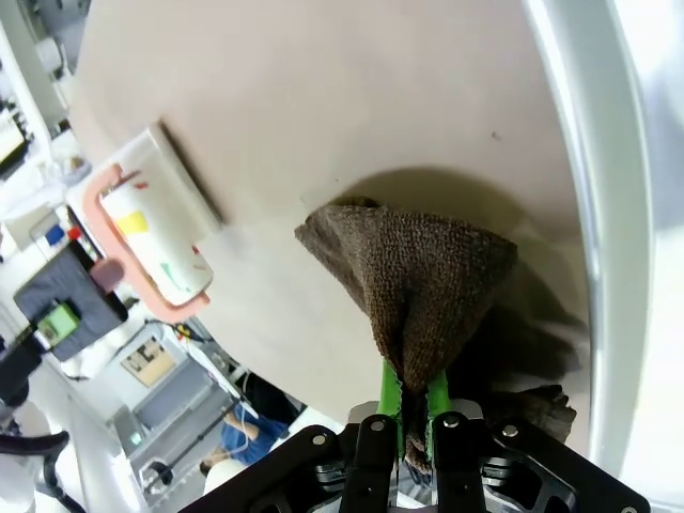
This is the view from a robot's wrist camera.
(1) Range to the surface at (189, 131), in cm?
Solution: Looks like 25.2 cm.
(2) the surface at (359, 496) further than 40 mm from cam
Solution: yes
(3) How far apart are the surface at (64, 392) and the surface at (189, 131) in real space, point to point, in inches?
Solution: ~205.7 in
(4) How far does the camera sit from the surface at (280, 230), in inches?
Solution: Looks like 9.9 in.
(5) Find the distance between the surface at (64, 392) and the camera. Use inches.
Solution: I'd estimate 154.3 in.
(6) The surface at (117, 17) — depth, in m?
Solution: Estimated at 0.216 m.
